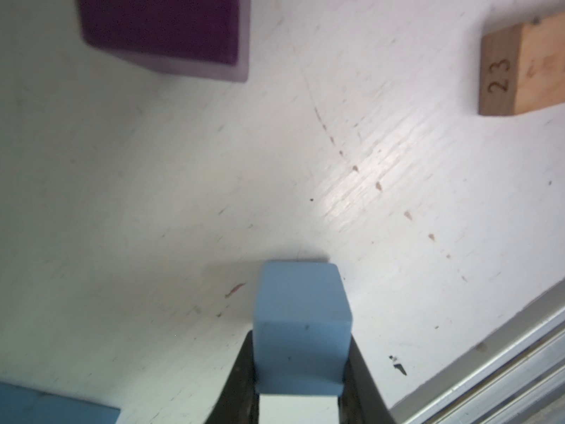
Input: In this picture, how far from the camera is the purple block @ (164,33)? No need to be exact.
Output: 48 mm
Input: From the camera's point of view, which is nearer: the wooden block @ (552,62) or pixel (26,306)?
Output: the wooden block @ (552,62)
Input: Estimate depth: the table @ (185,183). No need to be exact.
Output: 86 mm
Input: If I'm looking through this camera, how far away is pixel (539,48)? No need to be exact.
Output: 64 mm
